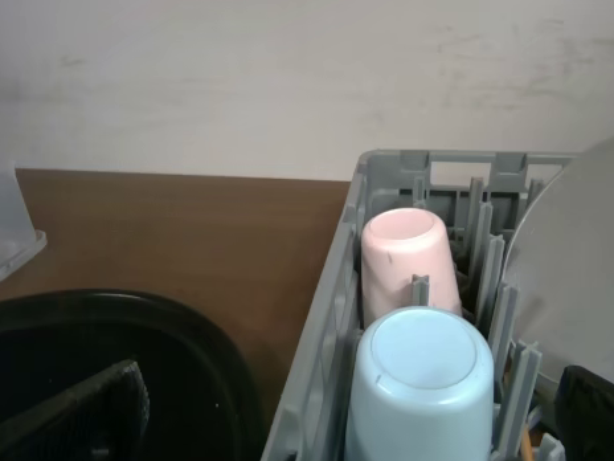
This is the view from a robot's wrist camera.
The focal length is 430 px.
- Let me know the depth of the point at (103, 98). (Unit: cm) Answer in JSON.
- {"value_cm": 67.7}
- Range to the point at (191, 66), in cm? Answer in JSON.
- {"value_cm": 61.6}
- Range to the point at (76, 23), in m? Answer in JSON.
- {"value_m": 0.628}
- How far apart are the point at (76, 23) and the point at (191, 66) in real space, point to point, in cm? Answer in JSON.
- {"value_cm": 17.3}
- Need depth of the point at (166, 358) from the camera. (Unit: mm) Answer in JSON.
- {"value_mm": 346}
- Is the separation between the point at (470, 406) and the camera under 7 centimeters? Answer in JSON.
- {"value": false}
